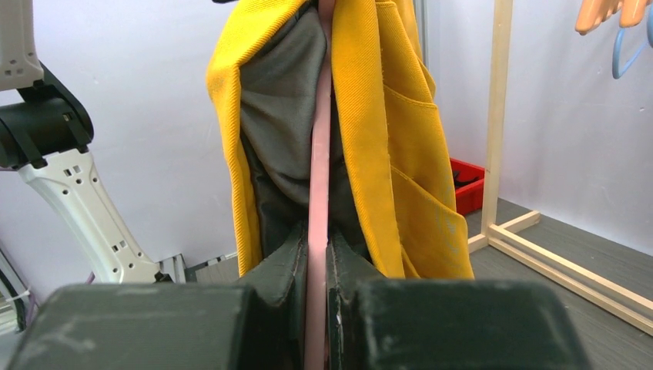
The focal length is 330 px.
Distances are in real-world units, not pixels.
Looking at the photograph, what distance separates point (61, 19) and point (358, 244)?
2.324 feet

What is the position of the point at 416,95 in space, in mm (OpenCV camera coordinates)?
(41, -40, 143)

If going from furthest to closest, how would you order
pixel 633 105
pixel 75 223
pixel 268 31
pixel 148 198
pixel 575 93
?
pixel 148 198 → pixel 575 93 → pixel 633 105 → pixel 75 223 → pixel 268 31

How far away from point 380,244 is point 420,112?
0.063 meters

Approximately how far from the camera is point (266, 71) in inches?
4.51

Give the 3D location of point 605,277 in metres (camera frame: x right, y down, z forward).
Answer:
(0.451, 0.140, 0.525)

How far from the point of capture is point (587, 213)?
64.5cm

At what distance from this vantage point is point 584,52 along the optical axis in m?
0.570

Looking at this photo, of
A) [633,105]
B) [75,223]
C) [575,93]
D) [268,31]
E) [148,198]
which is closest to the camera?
[268,31]

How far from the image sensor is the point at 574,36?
0.579m

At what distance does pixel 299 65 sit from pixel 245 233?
0.063m

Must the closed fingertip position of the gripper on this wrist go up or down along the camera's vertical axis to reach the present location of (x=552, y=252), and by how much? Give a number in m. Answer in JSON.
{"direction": "down", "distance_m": 0.096}

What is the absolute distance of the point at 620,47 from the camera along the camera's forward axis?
1.716 ft

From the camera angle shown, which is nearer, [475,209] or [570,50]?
[570,50]

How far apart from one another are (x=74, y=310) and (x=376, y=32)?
115mm

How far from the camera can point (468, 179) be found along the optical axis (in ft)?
2.654

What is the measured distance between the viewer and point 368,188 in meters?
0.116

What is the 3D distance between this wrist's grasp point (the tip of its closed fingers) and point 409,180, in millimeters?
49

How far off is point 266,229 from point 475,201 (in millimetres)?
711

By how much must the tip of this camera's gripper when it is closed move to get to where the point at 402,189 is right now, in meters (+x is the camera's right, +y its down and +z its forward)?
(0.040, -0.018, 0.005)

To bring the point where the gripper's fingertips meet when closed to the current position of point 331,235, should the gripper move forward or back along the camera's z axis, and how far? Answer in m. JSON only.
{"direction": "back", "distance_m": 0.025}

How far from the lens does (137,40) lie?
625mm

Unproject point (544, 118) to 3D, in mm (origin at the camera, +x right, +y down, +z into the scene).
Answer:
(448, -143, 665)

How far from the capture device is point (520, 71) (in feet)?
2.238

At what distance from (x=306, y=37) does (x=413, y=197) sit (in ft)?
0.275

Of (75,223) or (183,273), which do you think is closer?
(75,223)

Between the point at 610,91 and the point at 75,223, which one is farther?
the point at 610,91
